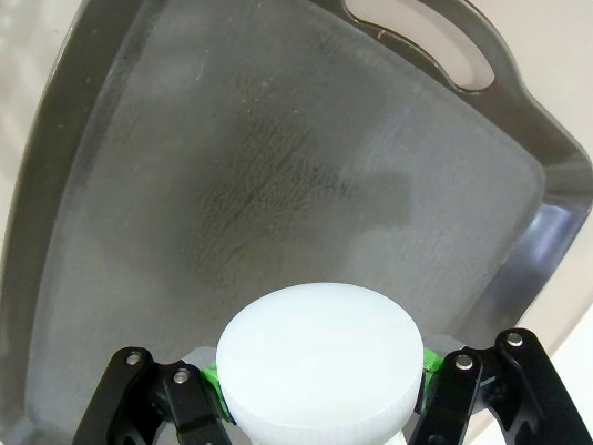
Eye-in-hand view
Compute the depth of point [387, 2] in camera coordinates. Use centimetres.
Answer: about 16.8 cm
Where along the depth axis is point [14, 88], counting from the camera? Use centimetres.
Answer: about 16.8 cm
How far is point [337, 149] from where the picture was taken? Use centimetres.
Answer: about 19.7 cm
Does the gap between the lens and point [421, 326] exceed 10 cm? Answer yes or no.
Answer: yes
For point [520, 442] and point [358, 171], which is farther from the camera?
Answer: point [358, 171]
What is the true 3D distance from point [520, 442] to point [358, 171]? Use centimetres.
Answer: about 14.9 cm
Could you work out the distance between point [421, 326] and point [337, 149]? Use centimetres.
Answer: about 12.8 cm
